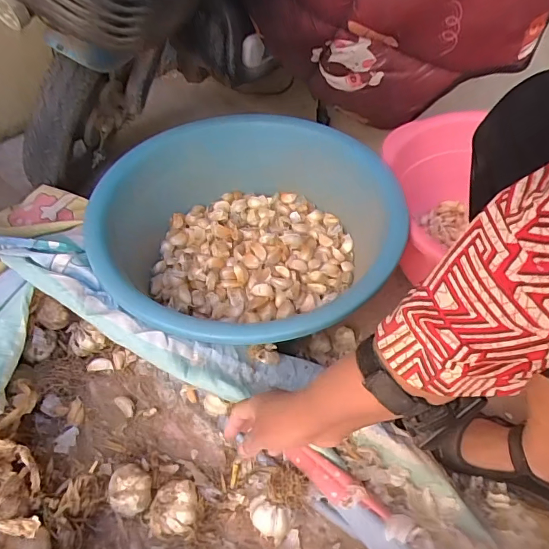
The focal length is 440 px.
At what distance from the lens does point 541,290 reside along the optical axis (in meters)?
0.266

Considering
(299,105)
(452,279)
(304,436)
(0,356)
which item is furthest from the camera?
(299,105)

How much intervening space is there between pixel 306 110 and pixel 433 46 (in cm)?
46.7

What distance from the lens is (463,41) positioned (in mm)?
674

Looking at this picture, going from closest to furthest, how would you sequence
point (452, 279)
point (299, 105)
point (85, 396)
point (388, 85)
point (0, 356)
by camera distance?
point (452, 279), point (0, 356), point (85, 396), point (388, 85), point (299, 105)

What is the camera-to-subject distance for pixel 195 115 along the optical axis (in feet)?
3.478

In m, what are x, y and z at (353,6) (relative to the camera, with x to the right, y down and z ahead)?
(0.111, -0.380, 0.627)

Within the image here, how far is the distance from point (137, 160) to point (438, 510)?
636mm

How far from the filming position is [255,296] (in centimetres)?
64.0

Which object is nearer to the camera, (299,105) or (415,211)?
(415,211)

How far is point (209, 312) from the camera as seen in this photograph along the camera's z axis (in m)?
0.646

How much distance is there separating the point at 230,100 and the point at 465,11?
22.71 inches

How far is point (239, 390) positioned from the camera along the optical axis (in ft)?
1.735

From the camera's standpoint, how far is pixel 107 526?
0.507 meters

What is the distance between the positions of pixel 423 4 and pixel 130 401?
686mm

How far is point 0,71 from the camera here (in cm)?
83.8

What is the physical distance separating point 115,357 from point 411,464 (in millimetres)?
420

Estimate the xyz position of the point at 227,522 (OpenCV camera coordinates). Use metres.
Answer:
(-0.056, 0.294, 0.525)

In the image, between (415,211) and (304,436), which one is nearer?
(304,436)

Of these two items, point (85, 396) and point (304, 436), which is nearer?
point (304, 436)

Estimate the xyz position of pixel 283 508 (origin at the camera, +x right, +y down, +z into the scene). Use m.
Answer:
(0.010, 0.263, 0.497)

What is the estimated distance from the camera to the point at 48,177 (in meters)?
0.681

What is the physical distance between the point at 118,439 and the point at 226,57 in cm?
63.4
